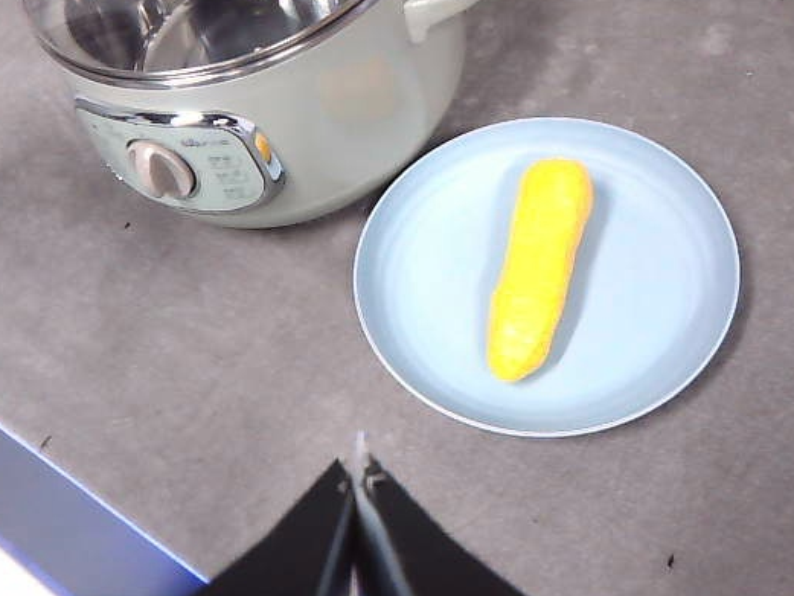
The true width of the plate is 20.0 centimetres.
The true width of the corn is 3.5 centimetres.
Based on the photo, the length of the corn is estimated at 12.8 centimetres.
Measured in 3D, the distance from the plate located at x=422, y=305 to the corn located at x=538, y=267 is 7.0 centimetres.
